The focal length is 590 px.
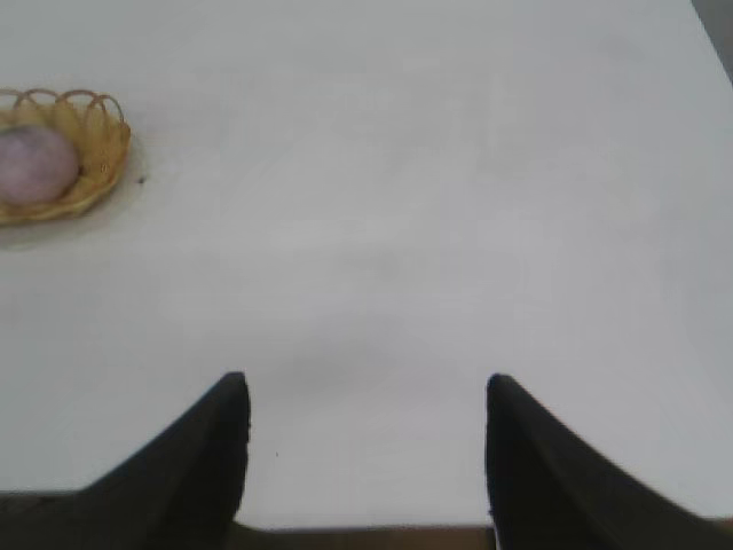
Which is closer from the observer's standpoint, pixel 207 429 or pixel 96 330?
pixel 207 429

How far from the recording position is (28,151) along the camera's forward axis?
1.337 feet

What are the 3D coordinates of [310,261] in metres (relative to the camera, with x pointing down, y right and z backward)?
(-0.001, -0.040, -0.398)

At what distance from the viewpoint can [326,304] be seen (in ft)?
1.25

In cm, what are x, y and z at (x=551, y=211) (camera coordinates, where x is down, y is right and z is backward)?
(-3.6, 12.7, -41.2)

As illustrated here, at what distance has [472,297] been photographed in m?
0.38

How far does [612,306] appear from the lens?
370 millimetres

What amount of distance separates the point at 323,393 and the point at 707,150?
331mm

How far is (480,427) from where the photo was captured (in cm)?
33.1

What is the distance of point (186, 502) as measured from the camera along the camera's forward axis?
0.08 meters

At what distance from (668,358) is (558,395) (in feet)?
0.23

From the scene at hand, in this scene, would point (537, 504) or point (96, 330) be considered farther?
point (96, 330)

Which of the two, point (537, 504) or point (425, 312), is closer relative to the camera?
point (537, 504)

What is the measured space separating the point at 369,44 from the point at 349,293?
25.5 cm

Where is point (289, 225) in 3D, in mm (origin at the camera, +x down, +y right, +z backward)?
(-27, -57, -416)

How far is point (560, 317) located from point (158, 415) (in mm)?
249

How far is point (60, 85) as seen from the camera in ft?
1.66

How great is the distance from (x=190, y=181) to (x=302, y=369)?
17.8cm

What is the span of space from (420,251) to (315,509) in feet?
0.57

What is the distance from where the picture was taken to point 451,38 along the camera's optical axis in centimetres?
52.1

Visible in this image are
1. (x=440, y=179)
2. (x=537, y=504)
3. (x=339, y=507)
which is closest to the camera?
(x=537, y=504)

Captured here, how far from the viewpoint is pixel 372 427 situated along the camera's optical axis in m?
0.34

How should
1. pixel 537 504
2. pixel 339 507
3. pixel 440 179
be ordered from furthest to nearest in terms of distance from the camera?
pixel 440 179 → pixel 339 507 → pixel 537 504
